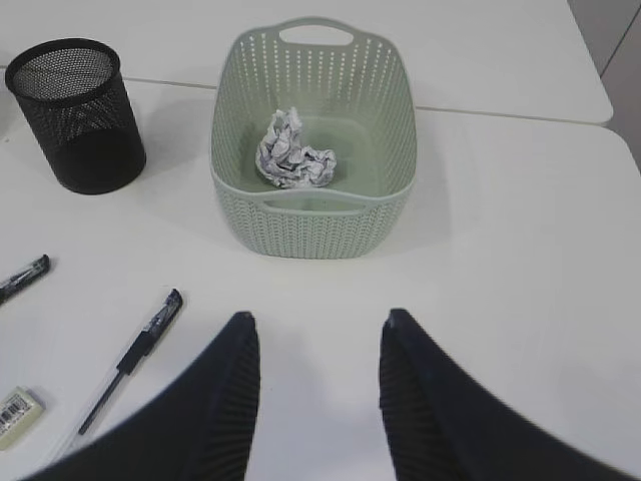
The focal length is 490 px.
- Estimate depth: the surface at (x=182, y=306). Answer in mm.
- 375mm
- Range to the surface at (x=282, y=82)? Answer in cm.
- 49.0cm
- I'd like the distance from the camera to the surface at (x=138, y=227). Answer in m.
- 0.419m
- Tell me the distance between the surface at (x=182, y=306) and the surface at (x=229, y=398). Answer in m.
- 0.305m
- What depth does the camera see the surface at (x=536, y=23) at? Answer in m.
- 0.654m
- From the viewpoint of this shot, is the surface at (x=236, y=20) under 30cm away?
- no
